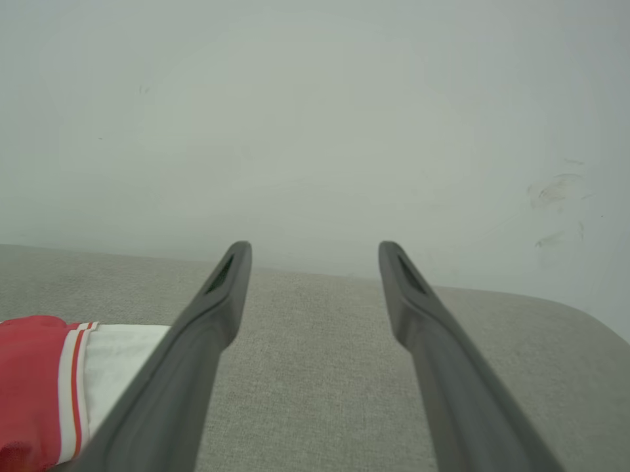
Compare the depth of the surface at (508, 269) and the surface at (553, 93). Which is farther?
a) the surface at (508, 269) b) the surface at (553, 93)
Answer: a) the surface at (508, 269)
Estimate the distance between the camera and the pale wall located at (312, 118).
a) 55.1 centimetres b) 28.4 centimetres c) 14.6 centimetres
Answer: a) 55.1 centimetres
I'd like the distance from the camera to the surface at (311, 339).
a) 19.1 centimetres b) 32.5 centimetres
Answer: b) 32.5 centimetres
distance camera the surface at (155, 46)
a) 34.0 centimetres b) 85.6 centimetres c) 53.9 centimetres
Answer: c) 53.9 centimetres
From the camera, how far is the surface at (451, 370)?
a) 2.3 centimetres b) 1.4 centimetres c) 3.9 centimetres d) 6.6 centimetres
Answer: d) 6.6 centimetres
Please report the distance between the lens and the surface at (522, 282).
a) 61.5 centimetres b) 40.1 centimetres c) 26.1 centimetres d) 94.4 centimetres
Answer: a) 61.5 centimetres
